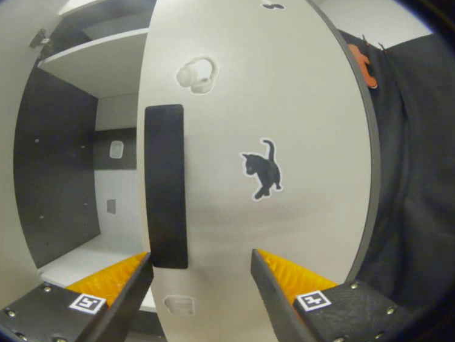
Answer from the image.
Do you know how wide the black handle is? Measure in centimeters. 3 centimeters or so.
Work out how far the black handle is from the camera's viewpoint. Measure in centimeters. Around 13 centimeters.
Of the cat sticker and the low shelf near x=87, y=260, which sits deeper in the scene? I think the low shelf.
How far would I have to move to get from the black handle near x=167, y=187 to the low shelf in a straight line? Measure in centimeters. About 34 centimeters apart.
